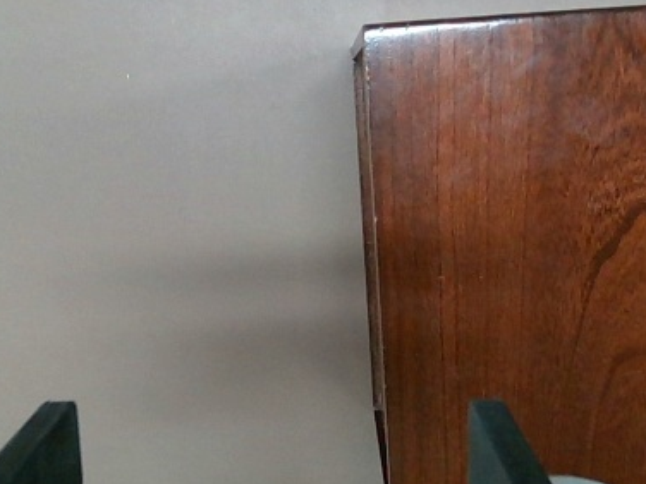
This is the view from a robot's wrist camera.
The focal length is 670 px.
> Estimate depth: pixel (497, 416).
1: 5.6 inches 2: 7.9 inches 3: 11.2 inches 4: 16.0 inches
1
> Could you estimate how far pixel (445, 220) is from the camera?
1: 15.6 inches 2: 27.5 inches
1
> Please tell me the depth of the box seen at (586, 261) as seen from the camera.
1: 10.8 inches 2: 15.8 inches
2
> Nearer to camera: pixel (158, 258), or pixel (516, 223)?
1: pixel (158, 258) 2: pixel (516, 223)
2
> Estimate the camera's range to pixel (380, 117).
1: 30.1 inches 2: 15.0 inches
2
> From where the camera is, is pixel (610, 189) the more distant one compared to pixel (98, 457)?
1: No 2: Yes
1
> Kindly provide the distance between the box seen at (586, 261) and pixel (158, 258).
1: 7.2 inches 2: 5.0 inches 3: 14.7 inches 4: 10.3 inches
3
